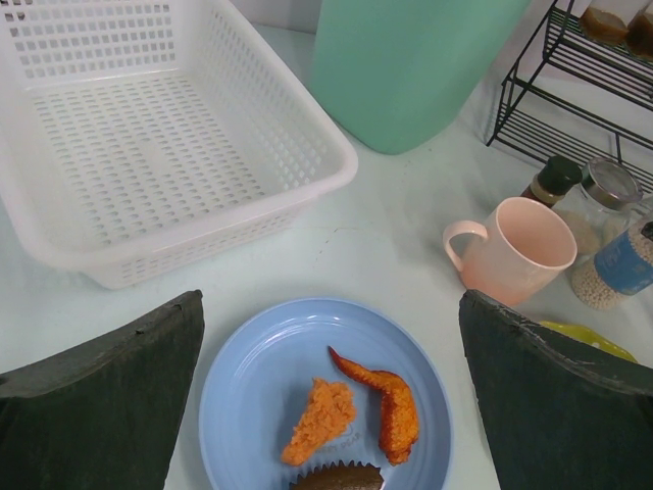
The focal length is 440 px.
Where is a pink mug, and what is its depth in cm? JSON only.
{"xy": [525, 259], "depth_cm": 39.9}
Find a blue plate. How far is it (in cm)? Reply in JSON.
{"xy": [267, 362], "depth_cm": 36.4}
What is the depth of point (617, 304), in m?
0.52
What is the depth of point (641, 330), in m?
0.51
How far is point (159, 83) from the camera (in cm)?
53.6
